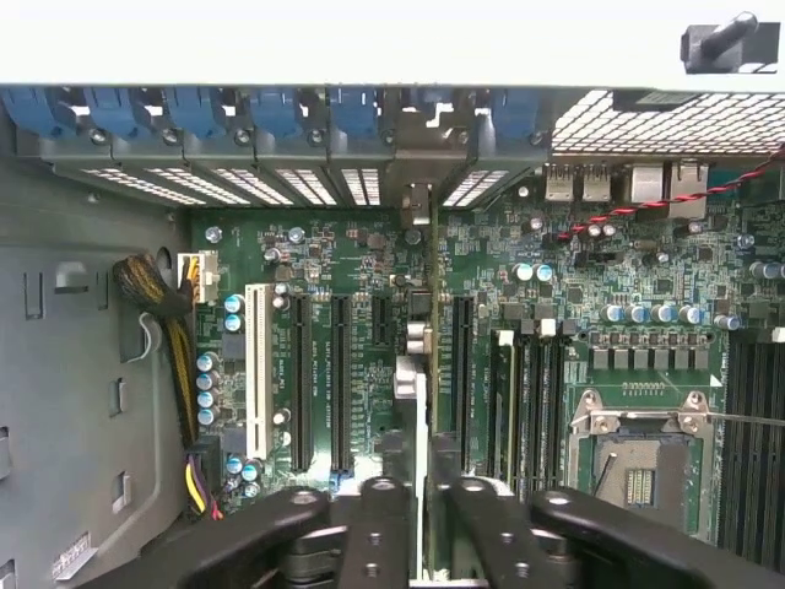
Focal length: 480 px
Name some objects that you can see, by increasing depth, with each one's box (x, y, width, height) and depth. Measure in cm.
blue plastic clip: [0, 87, 77, 52], 12.1 cm
blue plastic clip: [164, 87, 63, 52], 12.1 cm
blue plastic clip: [250, 87, 53, 52], 12.1 cm
blue plastic clip: [491, 90, 47, 50], 12.1 cm
blue plastic clip: [329, 87, 49, 50], 12.1 cm
blue plastic clip: [85, 87, 67, 53], 12.1 cm
black cable bundle: [113, 254, 86, 194], 17.7 cm
white expansion slot: [245, 285, 29, 175], 23.2 cm
blue capacitor: [224, 294, 20, 20], 23.9 cm
blue capacitor: [224, 314, 19, 19], 23.9 cm
black memory slot: [451, 297, 24, 175], 24.0 cm
blue capacitor: [196, 352, 24, 21], 24.1 cm
blue capacitor: [196, 391, 19, 18], 24.1 cm
black expansion slot: [372, 294, 20, 52], 24.3 cm
green motherboard: [191, 182, 594, 360], 24.3 cm
blue capacitor: [226, 456, 17, 19], 24.3 cm
black memory slot: [543, 336, 22, 152], 24.4 cm
black memory slot: [330, 296, 23, 176], 24.4 cm
black memory slot: [291, 294, 23, 178], 24.7 cm
black memory slot: [719, 334, 66, 238], 25.2 cm

